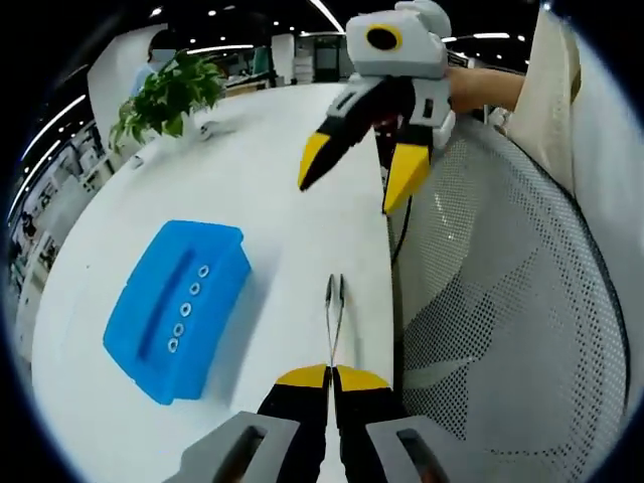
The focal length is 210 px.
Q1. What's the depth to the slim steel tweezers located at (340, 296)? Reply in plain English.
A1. Along the camera's viewing axis, the slim steel tweezers located at (340, 296) is 0.199 m out.

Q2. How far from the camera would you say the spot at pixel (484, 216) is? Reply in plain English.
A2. The z-distance from the camera to the spot at pixel (484, 216) is 0.166 m.

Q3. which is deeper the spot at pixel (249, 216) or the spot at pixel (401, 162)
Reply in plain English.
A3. Of the spot at pixel (249, 216) and the spot at pixel (401, 162), the more remote from the camera is the spot at pixel (249, 216).

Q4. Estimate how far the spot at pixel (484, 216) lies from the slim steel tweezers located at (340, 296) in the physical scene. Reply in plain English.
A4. From the slim steel tweezers located at (340, 296) to the spot at pixel (484, 216) it is 0.164 m.

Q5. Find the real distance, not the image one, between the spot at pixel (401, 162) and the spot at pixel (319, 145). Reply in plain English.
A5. A straight line from the spot at pixel (401, 162) to the spot at pixel (319, 145) would be 0.065 m long.

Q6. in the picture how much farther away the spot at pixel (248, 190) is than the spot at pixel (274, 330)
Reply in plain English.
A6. Subtracting the depth of the spot at pixel (274, 330) from that of the spot at pixel (248, 190) gives 0.124 m.

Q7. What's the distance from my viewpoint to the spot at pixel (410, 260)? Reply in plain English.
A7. The estimated depth of the spot at pixel (410, 260) from the camera is 0.235 m.

